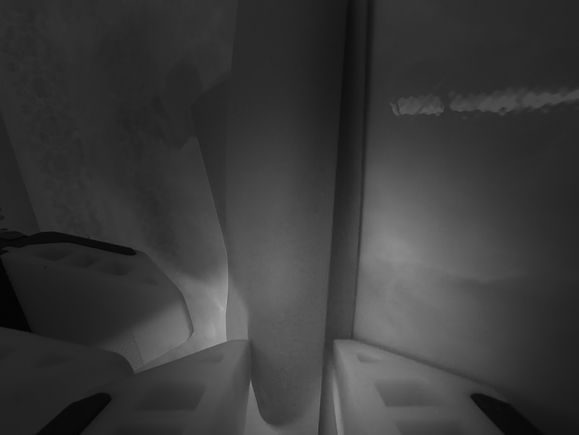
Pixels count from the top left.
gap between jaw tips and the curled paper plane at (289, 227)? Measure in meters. 0.039
